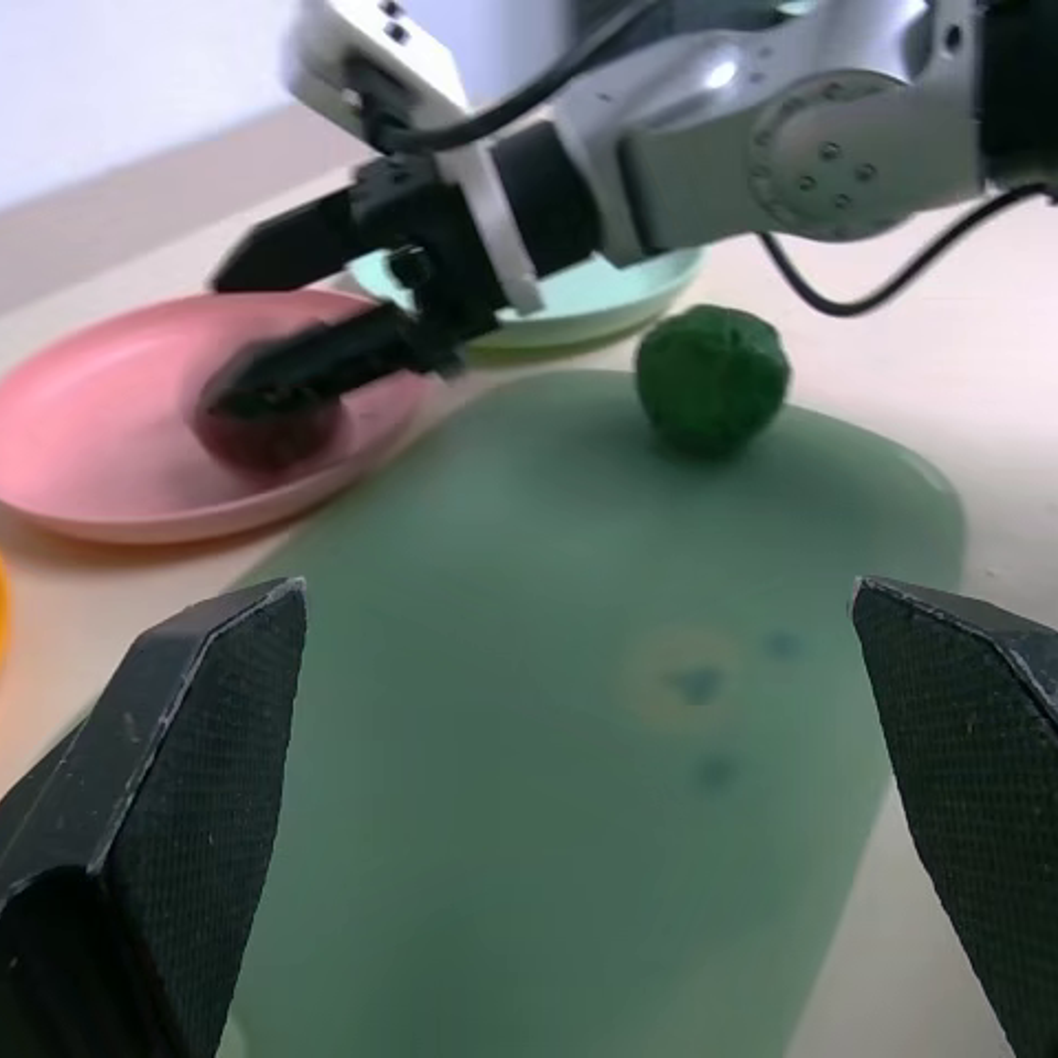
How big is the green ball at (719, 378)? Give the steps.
Real span ≈ 5.5 cm
Opposite edges: (642, 406), (783, 356)
Span in pixels = √((783 - 642)² + (406 - 356)²) = 150 px
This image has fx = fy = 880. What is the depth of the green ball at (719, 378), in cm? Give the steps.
Depth = focal length × real span / span in pixels = 880 × 5.5 / 150 = 32.3 cm
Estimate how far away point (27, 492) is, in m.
0.345
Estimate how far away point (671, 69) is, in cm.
26.6
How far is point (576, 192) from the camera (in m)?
0.283
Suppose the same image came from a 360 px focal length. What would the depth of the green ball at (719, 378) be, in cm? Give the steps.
Depth = focal length × real span / span in pixels = 360 × 5.5 / 150 = 13.2 cm
